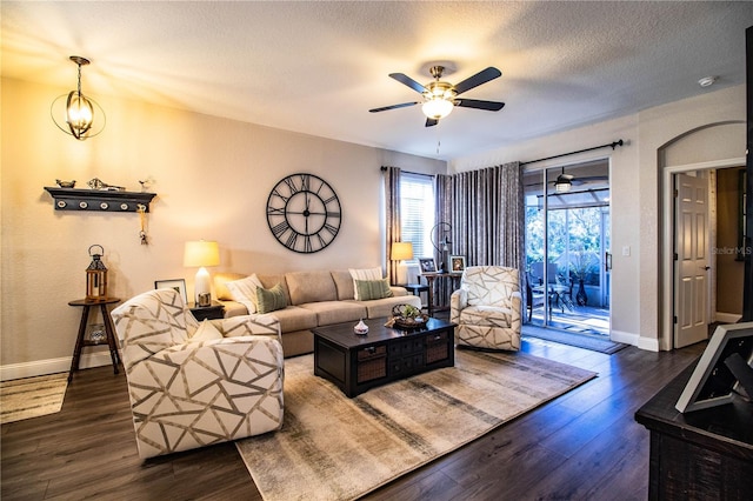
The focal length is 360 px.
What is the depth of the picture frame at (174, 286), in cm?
416.4
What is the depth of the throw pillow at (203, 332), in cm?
261.2
